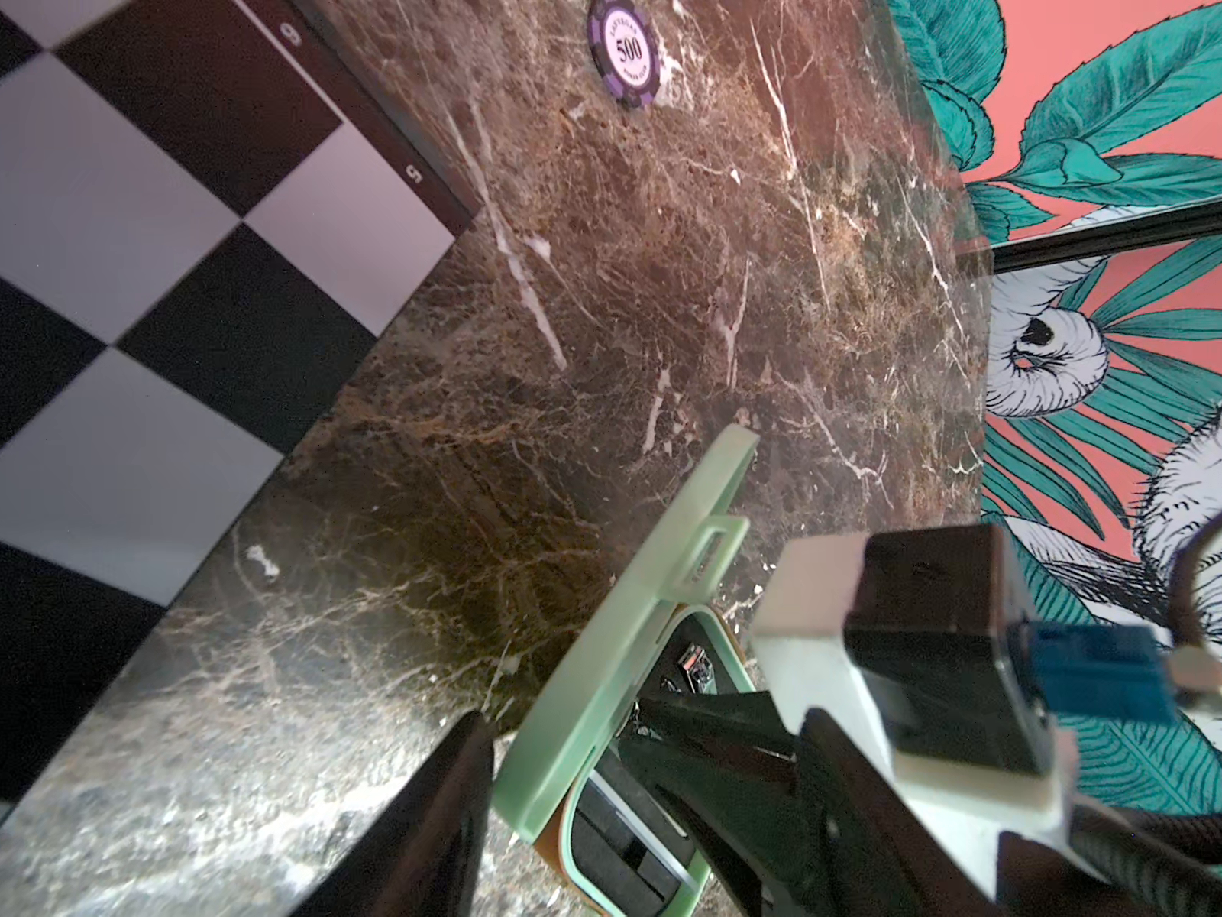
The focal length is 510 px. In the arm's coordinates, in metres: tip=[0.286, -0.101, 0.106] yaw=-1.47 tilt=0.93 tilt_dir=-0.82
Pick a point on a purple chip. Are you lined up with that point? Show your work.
Purple chip: at (625, 52)
Spot straight below the gripper: (425, 630)
Offset right in the picture ≈ 0.076 m
Offset up in the picture ≈ 0.208 m
Picture right, in the arm's axes = (cos(yaw), sin(yaw)) = (cos(-1.47), sin(-1.47)) = (0.101, -0.995)
Picture up, in the arm's axes = (-sin(yaw), cos(yaw)) = (0.995, 0.101)
Move = offset right × picture right + offset up × picture up = 0.076 × (0.101, -0.995) + 0.208 × (0.995, 0.101) = (0.215, -0.055) m
Target = tip + move = (0.286, -0.101) + (0.215, -0.055) = (0.501, -0.156) m
Distance to move = √(0.215² + (-0.055)²) = 0.222 m
Lined up (within 0.02 m)? 0.222 ≥ 0.02, so no
